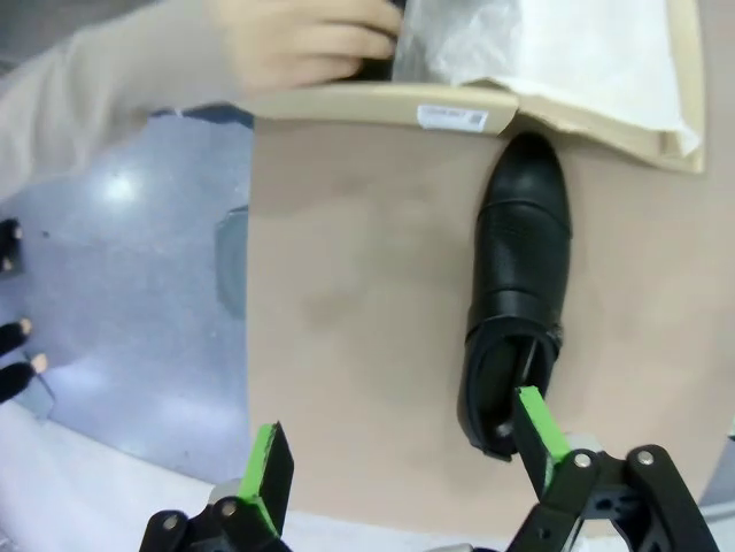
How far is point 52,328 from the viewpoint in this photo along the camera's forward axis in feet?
4.91

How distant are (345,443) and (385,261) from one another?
0.20 metres

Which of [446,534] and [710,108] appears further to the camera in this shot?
[446,534]

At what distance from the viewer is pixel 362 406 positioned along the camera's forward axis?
41.9 centimetres

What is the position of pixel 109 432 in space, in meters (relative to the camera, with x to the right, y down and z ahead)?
(-1.218, 0.611, 1.563)

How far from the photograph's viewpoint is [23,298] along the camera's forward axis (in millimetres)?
1497

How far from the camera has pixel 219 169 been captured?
124.3 centimetres

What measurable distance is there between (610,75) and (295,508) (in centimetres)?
54.7

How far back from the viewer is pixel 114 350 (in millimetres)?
1457

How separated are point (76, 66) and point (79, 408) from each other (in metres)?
1.95

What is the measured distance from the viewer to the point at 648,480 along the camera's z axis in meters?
0.07

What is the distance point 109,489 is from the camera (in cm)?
146.4

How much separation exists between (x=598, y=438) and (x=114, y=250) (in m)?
1.61

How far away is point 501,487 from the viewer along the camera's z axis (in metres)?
0.42

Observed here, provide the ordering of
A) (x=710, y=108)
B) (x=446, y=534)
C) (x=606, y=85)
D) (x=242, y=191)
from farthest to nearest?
(x=242, y=191), (x=446, y=534), (x=710, y=108), (x=606, y=85)

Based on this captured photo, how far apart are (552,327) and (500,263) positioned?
64 millimetres

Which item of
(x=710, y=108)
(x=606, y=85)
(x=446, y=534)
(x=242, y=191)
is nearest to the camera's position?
(x=606, y=85)

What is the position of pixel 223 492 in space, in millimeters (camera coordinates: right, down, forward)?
(-40, 51, 97)

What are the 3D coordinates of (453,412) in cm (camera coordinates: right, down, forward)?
(7.9, 11.5, 40.8)

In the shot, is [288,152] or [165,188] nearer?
[288,152]

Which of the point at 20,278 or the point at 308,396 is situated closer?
the point at 308,396

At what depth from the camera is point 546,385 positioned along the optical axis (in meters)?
0.32

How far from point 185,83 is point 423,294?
26.8 centimetres
